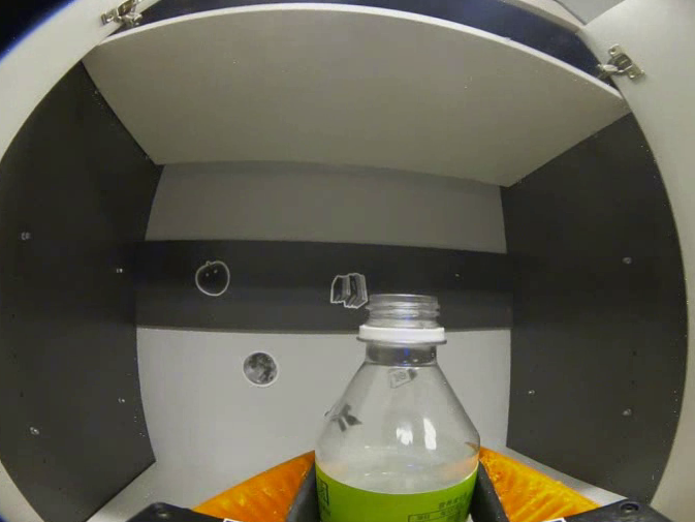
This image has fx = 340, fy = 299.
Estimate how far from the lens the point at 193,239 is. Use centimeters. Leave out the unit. 37.4
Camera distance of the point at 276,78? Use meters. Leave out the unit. 0.253
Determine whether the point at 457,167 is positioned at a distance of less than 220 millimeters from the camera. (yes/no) No.
